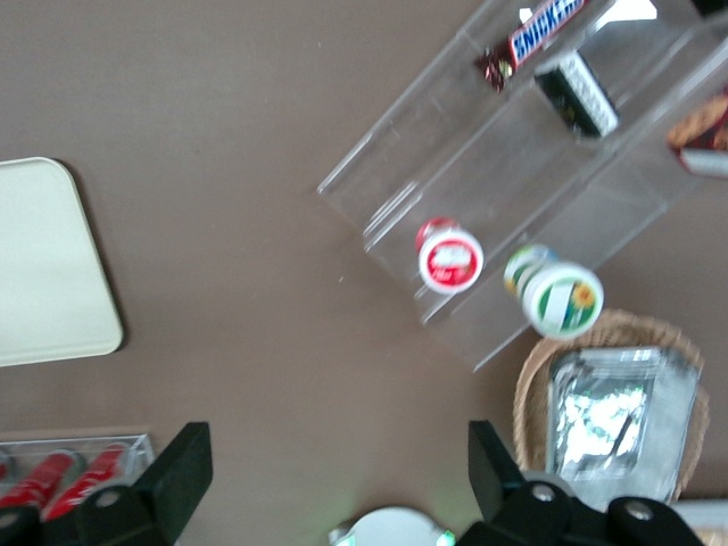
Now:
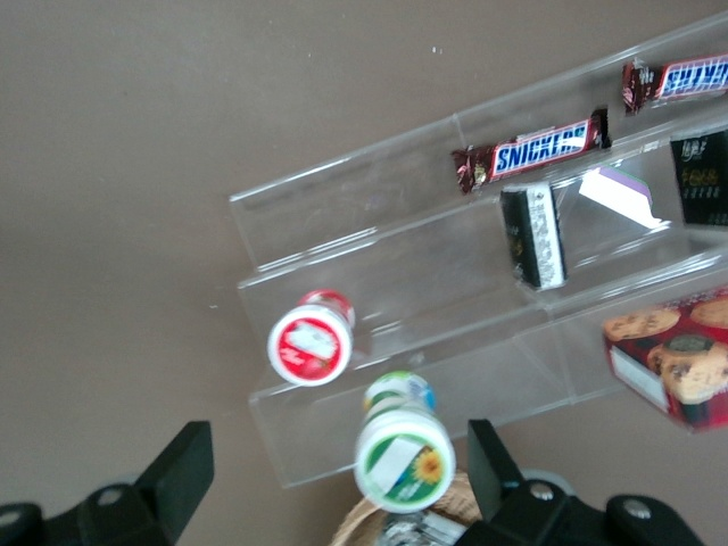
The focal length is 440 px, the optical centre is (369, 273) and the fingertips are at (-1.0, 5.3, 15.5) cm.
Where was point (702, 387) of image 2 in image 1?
out of view
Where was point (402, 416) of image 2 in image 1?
[547, 272]
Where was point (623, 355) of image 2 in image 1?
[693, 154]
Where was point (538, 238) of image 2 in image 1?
[584, 98]
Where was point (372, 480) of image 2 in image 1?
[548, 322]
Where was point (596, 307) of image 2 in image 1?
[651, 128]
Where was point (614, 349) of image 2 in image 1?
[683, 153]
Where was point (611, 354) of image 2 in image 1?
[682, 159]
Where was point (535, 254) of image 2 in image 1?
[586, 112]
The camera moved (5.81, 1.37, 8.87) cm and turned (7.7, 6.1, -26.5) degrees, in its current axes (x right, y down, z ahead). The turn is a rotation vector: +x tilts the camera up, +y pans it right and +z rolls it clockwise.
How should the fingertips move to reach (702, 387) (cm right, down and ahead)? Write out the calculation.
In image 1: out of view, so can't triangulate
Estimated depth ~ 22.5 cm
Right of the camera ~ 17.3 cm
Down from the camera ~ 5.9 cm
From the fingertips = (right, down, depth) - fingertips = (17.3, 5.9, 22.5) - (-1.0, 5.3, 15.5) = (18.3, 0.6, 7.0) cm
If I closed now, would that point be between the fingertips? no
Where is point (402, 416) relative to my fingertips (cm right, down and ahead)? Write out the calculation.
In image 1: (547, 272)
Lens distortion: small
With the camera's turn undone = (547, 272) rotated by (-7.7, -6.1, 26.5) degrees = (468, 397)
Shift in x = 468 - 402 = 66 px
Pixels from centre = 468 - 369 = 99 px
Depth = (focal length * move right - pixels from centre * move ahead) / shift = (440 * 5.81 - 99 * 8.87) / 66 = (2556.4 - 878.13) / 66 = 1678.27 / 66 = 25.4 cm
Right of the camera = (x - centre x) * depth / focal length = (402 - 369) * 25.4 / 440 = 1.9 cm
Down from the camera = (y - centre y) * depth / focal length = (416 - 273) * 25.4 / 440 = 8.3 cm
From the fingertips = (right, down, depth) - fingertips = (1.9, 8.3, 25.4) - (-1.0, 5.3, 15.5) = (2.9, 3.0, 9.9) cm
If I closed now, would that point be between the fingertips? no
